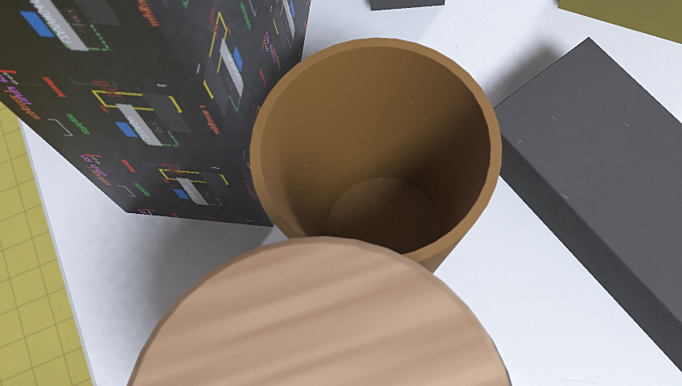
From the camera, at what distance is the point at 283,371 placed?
0.463ft

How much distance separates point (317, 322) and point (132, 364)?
15.3 centimetres

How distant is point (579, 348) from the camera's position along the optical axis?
0.857 feet

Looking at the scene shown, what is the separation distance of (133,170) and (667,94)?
0.21 m

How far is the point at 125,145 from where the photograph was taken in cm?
22.3

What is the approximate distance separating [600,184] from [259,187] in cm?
12.0

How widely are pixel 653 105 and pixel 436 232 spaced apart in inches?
3.51

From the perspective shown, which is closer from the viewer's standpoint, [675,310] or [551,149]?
[675,310]

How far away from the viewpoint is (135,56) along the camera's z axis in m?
0.17

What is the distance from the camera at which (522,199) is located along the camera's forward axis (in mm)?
281

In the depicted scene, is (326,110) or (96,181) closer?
(326,110)

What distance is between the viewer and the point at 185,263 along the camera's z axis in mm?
285

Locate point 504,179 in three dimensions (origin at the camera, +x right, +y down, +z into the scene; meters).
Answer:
(0.064, -0.005, 0.284)

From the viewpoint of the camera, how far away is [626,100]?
0.849 feet

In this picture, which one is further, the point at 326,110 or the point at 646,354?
the point at 646,354

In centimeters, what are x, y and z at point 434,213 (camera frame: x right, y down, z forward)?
(3.6, 0.8, 27.9)

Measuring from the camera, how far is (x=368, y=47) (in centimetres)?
21.5
